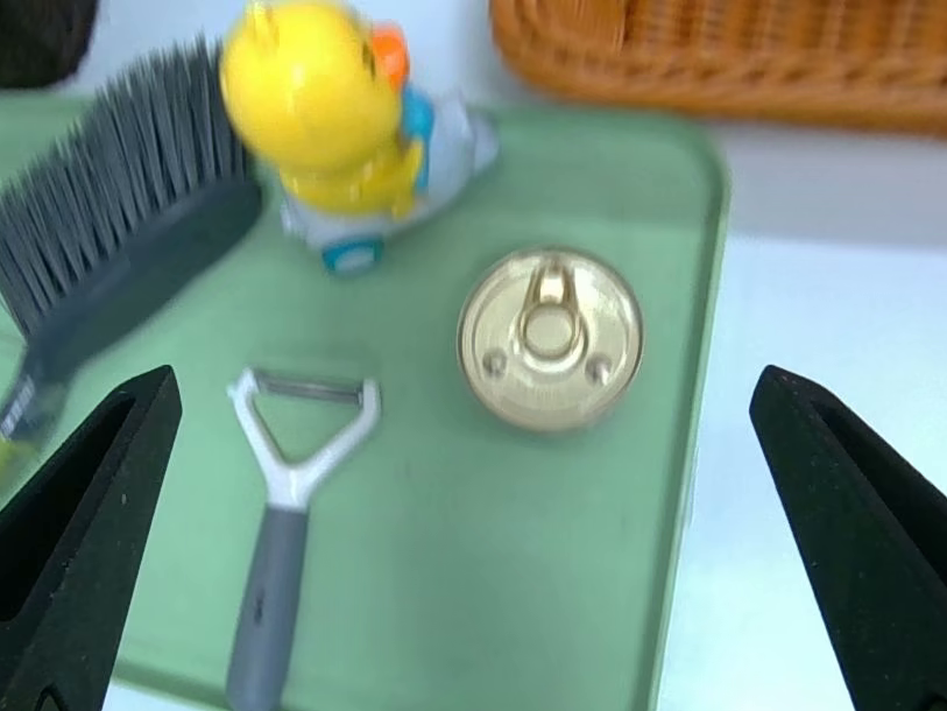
1. How wide is the gold-lidded tin can from the gripper's point of view, in centimeters? Tell me briefly.
6.5 cm wide.
2. I'd like the distance from the camera to the green tray. In centimeters, please. Tell me briefly.
About 30.6 cm from the camera.
3. How far are the green tray at <497, 532> and the gold-lidded tin can at <549, 318> from each other, in centimeters? Tell me briefly.
Somewhere around 8.9 cm.
